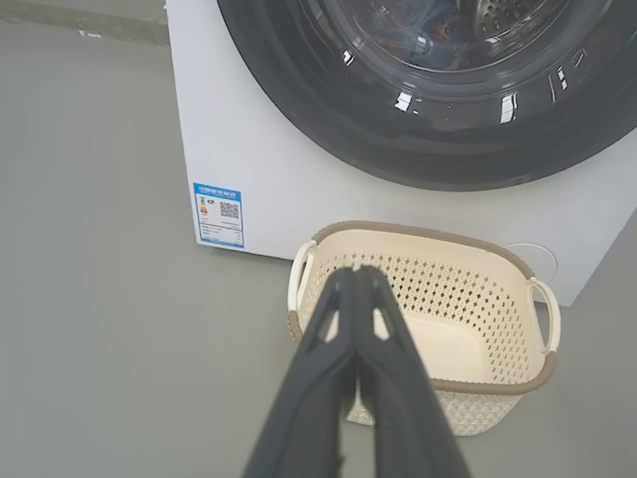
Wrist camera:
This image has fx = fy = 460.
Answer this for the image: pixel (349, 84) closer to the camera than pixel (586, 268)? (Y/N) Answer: Y
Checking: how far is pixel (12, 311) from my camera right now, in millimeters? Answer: 612 mm
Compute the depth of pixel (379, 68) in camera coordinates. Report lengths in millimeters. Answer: 487 mm
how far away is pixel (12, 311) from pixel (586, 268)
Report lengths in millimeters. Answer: 743 mm
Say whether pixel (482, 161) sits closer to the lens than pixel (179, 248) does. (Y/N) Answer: Y
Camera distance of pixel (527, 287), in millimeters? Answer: 533 mm
